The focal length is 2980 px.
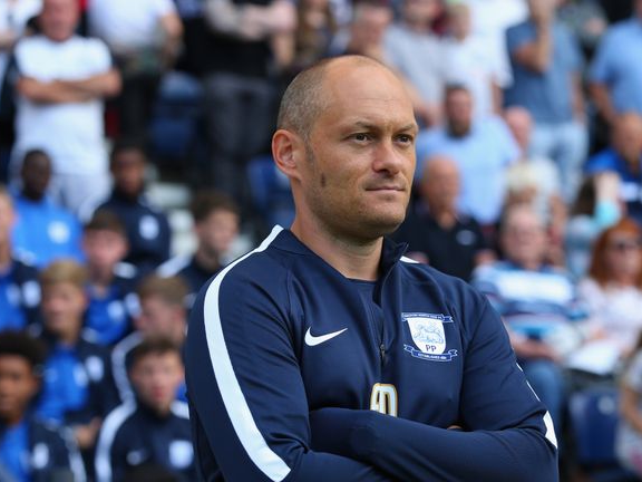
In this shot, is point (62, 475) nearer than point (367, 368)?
No

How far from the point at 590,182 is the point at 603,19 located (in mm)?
6300

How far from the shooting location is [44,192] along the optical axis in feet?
61.5

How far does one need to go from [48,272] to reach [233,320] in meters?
10.7

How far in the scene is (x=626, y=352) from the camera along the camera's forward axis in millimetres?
19009

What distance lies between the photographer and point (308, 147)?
6204 mm

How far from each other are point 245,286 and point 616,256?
537 inches

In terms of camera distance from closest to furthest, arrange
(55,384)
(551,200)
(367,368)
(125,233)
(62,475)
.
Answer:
(367,368), (62,475), (55,384), (125,233), (551,200)

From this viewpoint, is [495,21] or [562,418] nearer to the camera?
[562,418]

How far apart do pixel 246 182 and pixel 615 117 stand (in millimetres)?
4639

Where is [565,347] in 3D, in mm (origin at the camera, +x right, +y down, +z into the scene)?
(1498, 652, 18202)

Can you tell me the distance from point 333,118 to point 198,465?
0.77 metres

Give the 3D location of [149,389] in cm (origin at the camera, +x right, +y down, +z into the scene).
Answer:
(-86, 75, 1505)

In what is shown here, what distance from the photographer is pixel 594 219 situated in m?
22.0

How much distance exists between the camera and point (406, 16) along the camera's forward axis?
77.4 feet

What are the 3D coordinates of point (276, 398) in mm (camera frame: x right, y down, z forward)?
(-85, 305, 5763)

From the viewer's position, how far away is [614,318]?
1937 centimetres

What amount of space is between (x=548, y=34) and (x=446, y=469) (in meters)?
19.1

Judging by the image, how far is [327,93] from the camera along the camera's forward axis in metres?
6.16

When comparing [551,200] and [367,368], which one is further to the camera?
[551,200]

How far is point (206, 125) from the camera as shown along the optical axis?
21.2 m

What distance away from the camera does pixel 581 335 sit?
18528 millimetres

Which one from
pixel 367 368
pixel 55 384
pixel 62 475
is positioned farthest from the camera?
pixel 55 384
